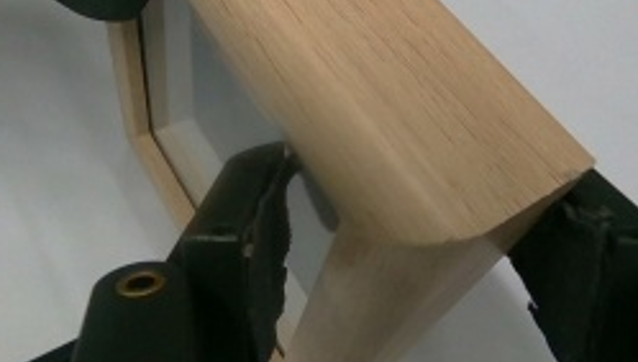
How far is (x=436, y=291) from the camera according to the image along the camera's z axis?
83mm

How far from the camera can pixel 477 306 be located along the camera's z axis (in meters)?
0.19

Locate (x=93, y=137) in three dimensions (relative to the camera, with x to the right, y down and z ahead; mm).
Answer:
(-82, -16, 205)

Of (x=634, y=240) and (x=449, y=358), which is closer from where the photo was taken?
(x=634, y=240)

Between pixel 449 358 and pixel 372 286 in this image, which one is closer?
pixel 372 286

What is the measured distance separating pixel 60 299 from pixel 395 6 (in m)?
0.14

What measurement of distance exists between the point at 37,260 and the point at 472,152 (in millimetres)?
156

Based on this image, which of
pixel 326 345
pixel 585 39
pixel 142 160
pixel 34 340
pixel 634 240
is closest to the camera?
pixel 634 240

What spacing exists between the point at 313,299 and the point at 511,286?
0.395 ft

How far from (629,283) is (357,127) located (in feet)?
0.13

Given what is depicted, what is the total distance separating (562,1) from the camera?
0.901 feet

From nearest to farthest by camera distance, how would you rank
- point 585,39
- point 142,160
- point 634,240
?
point 634,240 < point 142,160 < point 585,39

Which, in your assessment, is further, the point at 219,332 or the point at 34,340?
the point at 34,340

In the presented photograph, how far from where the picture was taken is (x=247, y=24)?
0.258ft

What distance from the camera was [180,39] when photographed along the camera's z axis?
130 millimetres

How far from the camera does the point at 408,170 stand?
69 mm

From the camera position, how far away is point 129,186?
0.647ft

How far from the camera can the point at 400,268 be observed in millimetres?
72

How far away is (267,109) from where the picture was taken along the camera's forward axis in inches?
3.20

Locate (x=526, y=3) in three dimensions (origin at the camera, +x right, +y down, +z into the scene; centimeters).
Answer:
(10.4, -8.8, 27.0)

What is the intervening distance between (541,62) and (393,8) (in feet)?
0.63

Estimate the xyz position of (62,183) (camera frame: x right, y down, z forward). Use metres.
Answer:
(-0.088, 0.001, 0.195)
